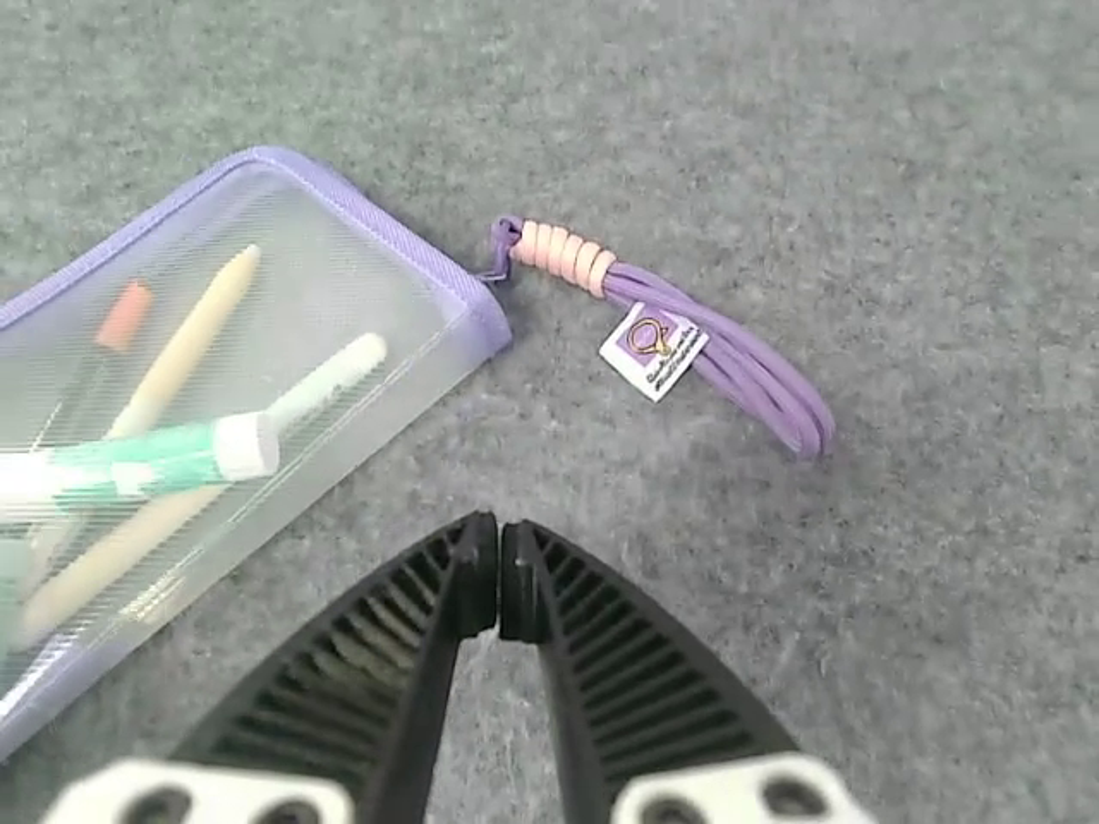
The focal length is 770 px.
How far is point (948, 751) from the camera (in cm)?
22.7
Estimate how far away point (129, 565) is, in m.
0.248
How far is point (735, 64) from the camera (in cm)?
34.7
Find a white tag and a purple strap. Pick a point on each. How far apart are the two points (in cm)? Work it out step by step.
White tag: at (655, 344), depth ≈ 28.1 cm
Purple strap: at (749, 373), depth ≈ 26.7 cm
Gap across the image ≈ 3.3 cm
Depth gap = 28.1 − 26.7 = 1.4 cm
Total distance = √(gap across the image² + depth gap²) = √(3.3² + 1.4²) = 3.6 cm
